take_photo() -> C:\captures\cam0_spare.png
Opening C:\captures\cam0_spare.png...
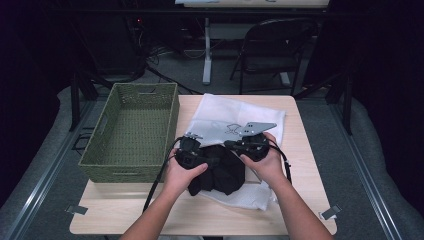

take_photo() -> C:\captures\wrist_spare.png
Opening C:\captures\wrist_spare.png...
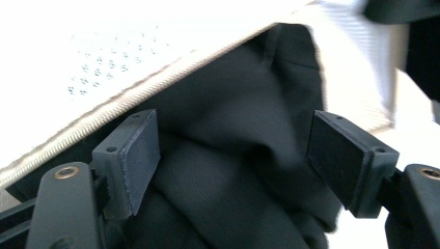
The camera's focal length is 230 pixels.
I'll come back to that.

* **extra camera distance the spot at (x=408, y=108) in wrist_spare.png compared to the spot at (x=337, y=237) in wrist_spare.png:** 12 centimetres
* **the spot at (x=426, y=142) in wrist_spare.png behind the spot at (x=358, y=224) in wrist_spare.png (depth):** 8 centimetres
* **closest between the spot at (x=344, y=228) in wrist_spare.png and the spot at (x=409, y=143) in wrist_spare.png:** the spot at (x=344, y=228) in wrist_spare.png
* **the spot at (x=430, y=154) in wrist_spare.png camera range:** 30 centimetres
